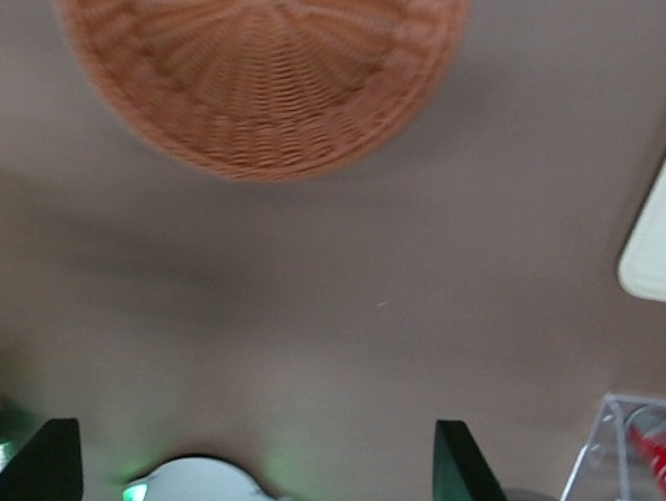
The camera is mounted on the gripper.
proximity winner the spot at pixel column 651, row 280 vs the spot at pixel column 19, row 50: The spot at pixel column 19, row 50.
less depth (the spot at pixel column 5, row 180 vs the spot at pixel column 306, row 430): The spot at pixel column 5, row 180.
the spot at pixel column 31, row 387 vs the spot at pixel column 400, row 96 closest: The spot at pixel column 400, row 96.
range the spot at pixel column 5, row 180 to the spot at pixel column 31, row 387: 0.253 m.
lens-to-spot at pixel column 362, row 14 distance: 0.462 m.
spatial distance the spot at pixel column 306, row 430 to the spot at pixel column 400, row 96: 0.401 m.
